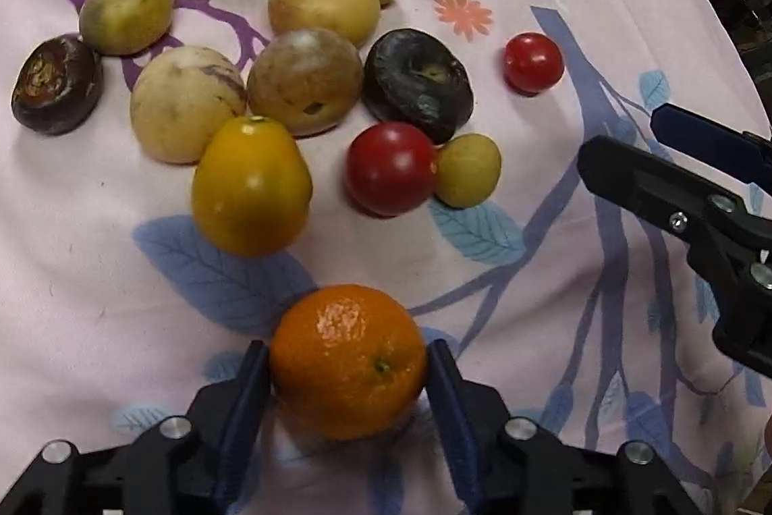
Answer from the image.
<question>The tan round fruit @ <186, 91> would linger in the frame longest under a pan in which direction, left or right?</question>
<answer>Left</answer>
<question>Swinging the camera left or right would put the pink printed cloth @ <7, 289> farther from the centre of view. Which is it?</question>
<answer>Right</answer>
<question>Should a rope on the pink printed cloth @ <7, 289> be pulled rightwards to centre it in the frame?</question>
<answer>Yes</answer>
